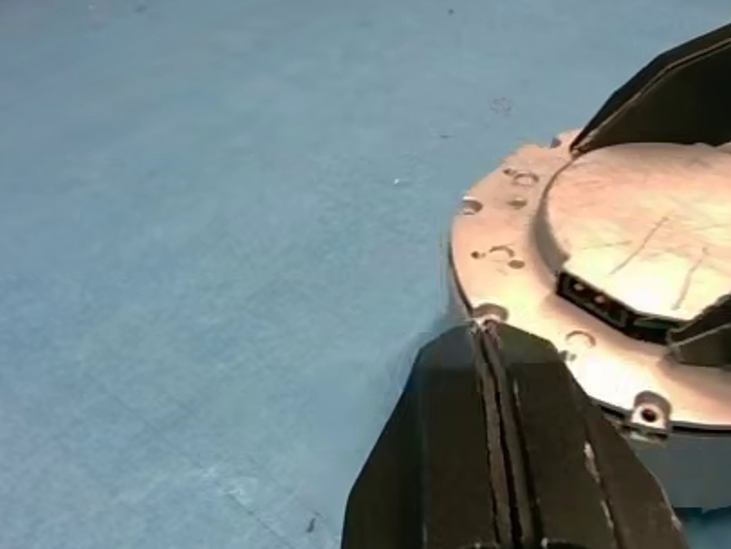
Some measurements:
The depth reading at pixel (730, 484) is 13.1 centimeters.
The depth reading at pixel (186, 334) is 19.7 centimeters.
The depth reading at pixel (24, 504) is 16.4 centimeters.
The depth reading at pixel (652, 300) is 12.9 centimeters.
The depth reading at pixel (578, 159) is 15.8 centimeters.
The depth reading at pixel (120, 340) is 19.8 centimeters.
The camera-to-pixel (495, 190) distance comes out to 16.6 centimeters.
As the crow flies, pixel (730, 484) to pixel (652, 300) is 3.8 centimeters.
